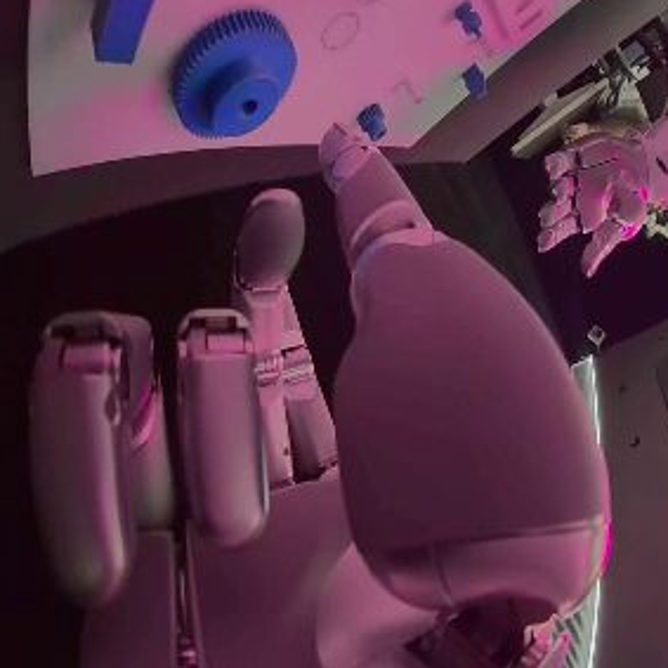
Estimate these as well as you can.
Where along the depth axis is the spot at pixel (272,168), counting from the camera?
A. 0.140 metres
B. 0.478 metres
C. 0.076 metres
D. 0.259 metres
D
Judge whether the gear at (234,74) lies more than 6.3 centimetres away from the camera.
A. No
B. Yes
B
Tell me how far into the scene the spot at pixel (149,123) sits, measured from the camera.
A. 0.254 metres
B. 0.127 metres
B
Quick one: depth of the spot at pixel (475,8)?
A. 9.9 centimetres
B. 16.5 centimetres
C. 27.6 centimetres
B
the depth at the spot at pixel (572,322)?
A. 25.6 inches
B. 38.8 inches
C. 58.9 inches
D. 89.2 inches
D
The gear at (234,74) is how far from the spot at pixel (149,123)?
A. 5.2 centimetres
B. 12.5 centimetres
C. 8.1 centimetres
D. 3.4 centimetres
A
